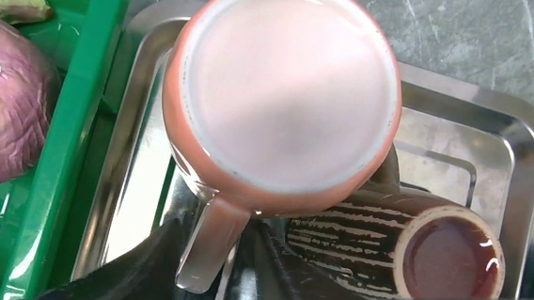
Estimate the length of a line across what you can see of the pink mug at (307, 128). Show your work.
True span ≈ 7.5 cm
Opposite edges: (169, 139), (398, 121)
Span in the image = √((398 − 169)² + (139 − 121)²) = 230 px
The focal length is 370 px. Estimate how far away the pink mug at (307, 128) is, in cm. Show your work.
Distance from the camera = focal length × true span ÷ span in the image = 370 × 7.5 ÷ 230 = 12.1 cm
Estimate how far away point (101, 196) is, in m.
0.19
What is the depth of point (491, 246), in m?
0.12
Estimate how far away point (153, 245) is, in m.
0.11
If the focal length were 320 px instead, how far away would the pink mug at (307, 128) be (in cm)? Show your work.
Distance from the camera = focal length × true span ÷ span in the image = 320 × 7.5 ÷ 230 = 10.4 cm
